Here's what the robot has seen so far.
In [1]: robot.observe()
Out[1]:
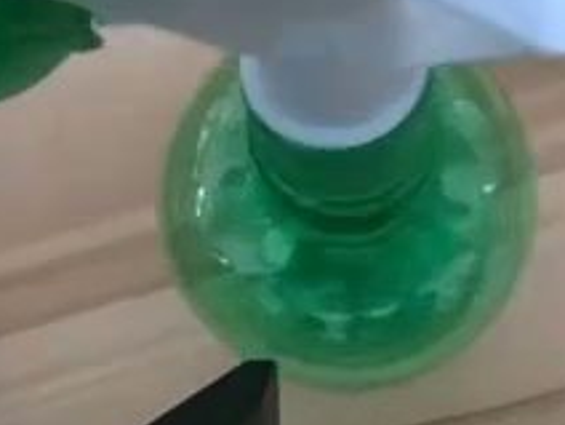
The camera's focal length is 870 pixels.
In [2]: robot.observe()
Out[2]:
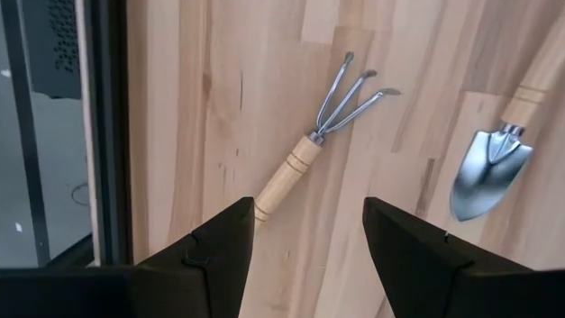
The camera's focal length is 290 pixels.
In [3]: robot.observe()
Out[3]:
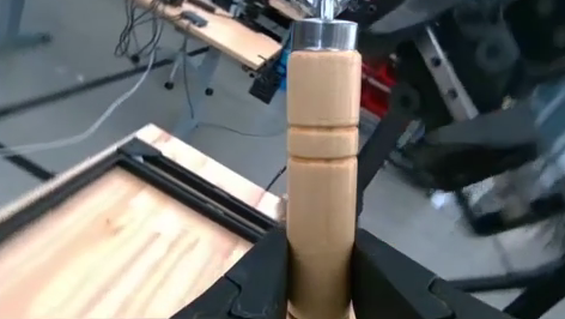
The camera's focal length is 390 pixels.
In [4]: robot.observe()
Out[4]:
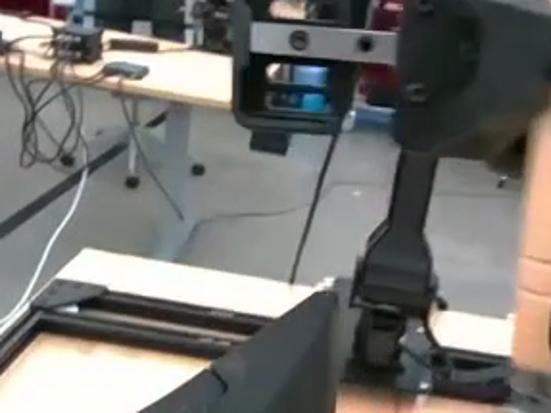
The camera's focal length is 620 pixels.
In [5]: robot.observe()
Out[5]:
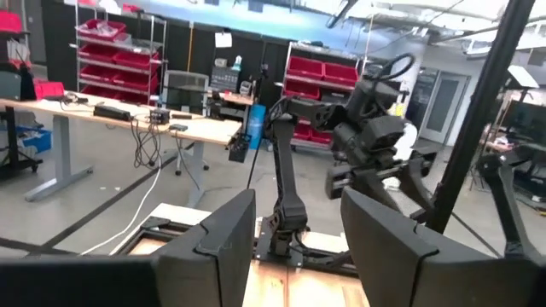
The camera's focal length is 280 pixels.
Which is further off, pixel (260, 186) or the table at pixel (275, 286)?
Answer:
pixel (260, 186)
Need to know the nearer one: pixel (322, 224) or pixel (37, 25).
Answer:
pixel (322, 224)
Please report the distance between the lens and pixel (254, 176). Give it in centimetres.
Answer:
354.5
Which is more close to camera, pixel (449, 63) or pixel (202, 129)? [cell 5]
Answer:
pixel (202, 129)
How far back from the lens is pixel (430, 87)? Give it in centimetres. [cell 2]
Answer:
20.2
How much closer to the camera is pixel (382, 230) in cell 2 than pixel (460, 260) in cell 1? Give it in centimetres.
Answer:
8.7
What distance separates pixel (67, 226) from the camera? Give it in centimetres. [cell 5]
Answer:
202.0
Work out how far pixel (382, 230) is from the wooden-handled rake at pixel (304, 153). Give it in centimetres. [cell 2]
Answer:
12.7
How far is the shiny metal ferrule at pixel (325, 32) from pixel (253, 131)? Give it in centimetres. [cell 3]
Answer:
314.4
